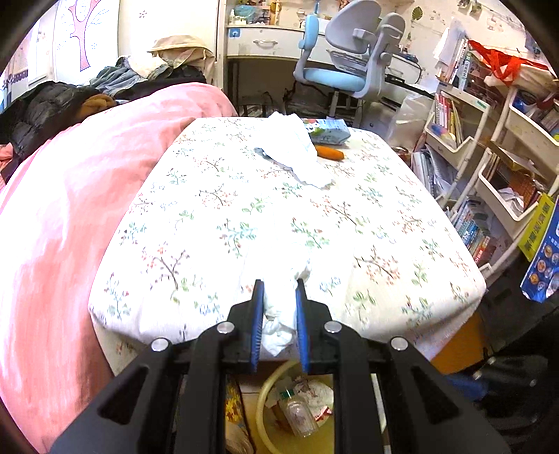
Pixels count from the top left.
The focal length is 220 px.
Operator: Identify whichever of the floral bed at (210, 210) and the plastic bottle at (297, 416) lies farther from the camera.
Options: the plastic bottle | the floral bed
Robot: the plastic bottle
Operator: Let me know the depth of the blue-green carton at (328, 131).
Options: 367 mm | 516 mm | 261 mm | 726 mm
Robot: 367 mm
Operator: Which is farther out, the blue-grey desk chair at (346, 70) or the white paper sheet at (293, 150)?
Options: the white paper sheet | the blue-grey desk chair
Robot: the blue-grey desk chair
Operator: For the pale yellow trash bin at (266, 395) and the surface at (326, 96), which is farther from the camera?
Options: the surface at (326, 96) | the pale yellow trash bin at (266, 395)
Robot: the surface at (326, 96)
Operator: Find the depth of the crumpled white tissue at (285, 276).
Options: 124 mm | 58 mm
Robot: 124 mm
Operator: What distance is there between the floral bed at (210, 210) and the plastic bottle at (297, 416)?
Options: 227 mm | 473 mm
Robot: 473 mm
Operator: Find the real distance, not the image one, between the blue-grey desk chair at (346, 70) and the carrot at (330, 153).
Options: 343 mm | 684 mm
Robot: 684 mm
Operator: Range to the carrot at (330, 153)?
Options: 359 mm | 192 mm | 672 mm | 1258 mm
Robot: 359 mm
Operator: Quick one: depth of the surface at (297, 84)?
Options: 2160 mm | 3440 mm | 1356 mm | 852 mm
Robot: 1356 mm
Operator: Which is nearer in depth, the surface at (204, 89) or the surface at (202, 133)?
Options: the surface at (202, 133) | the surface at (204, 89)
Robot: the surface at (202, 133)
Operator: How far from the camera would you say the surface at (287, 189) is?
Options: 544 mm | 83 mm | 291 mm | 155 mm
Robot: 291 mm
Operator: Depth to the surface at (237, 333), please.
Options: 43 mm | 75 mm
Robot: 75 mm
